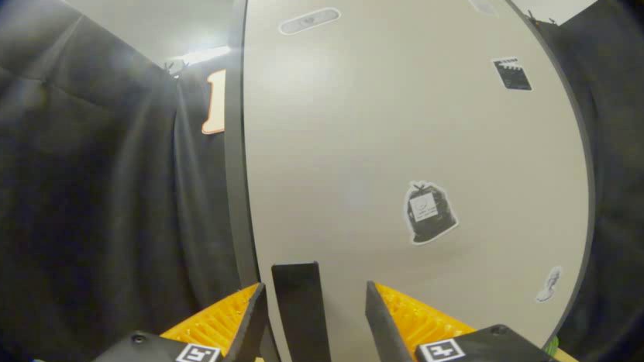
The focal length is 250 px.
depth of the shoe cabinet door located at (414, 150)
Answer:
17.1 cm.
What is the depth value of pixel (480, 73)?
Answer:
16.8 cm.
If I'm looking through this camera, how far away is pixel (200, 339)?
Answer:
7.1 cm.
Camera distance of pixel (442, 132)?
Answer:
16.9 cm.
